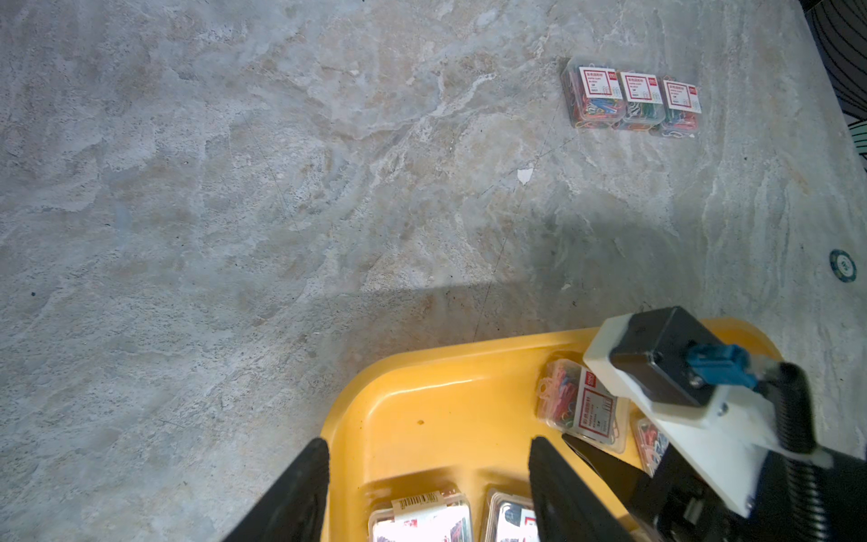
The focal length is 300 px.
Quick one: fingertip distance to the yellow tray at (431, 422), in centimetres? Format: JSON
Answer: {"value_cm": 14.7}
